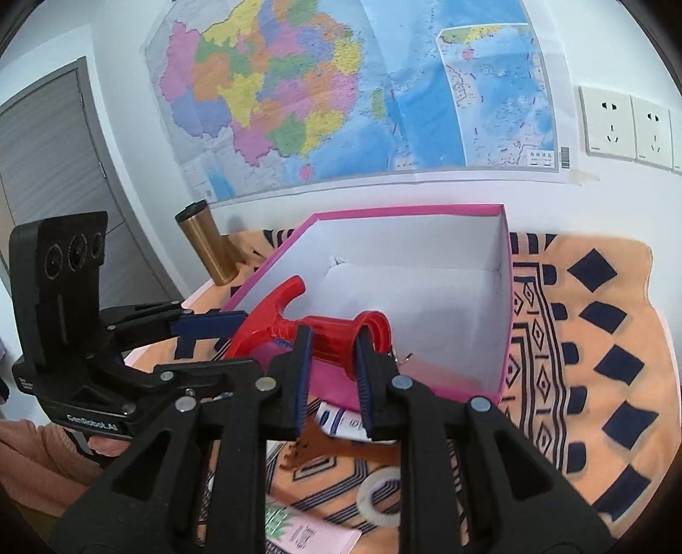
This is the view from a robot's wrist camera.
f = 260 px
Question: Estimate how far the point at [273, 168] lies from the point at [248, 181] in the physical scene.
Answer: ~9.7 centimeters

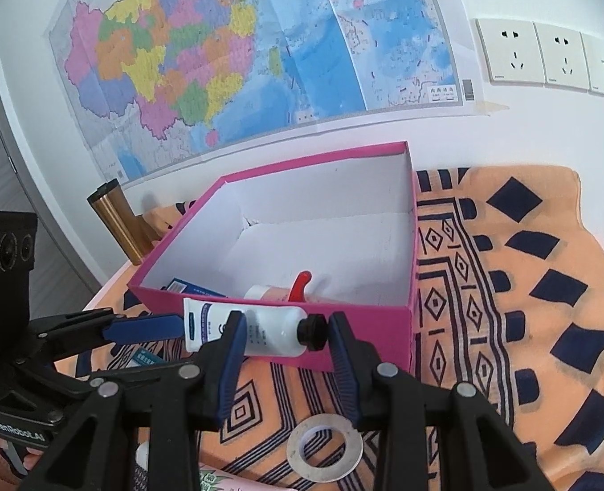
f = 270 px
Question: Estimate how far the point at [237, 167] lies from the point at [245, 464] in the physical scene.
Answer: ~44.8 centimeters

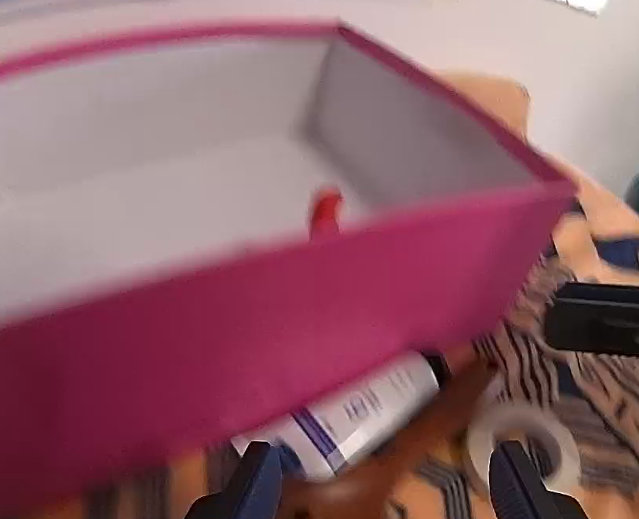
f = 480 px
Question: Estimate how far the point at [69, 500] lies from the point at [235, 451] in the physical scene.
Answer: ~7.7 centimeters

